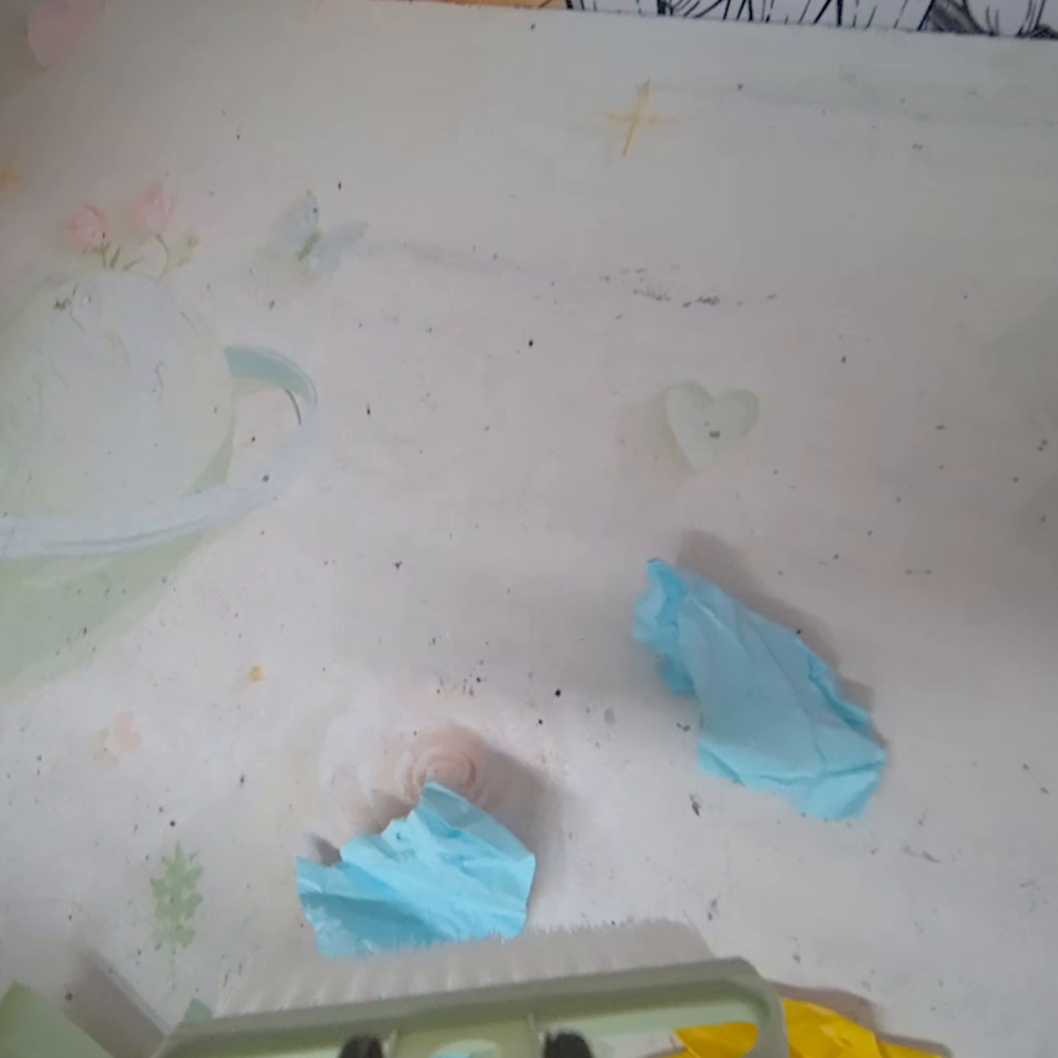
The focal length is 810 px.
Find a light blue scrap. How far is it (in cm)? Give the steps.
Location: (413, 874)
Edges: (296, 882), (531, 852)
Size in the image = √((531 − 296)² + (882 − 852)²) = 237 px
Actual size ≈ 8.6 cm
Distance = focal length × actual size ÷ size in the image = 810 × 8.6 ÷ 237 = 29.4 cm
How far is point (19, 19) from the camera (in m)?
0.459
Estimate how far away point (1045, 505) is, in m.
0.267
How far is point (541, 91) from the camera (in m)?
0.358
